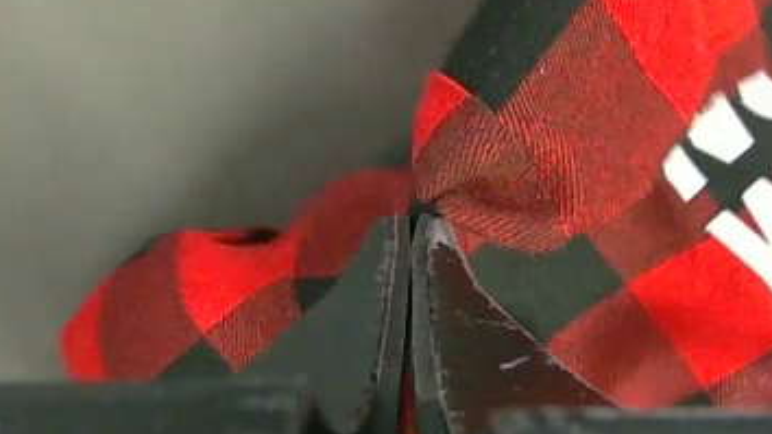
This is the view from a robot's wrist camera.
Sideways, where's the plaid cloth near (751, 134) compared to the fingertips? 0.103 m to the right
how far in front of the tool tip is the plaid cloth near (751, 134), along the approach 0.085 m
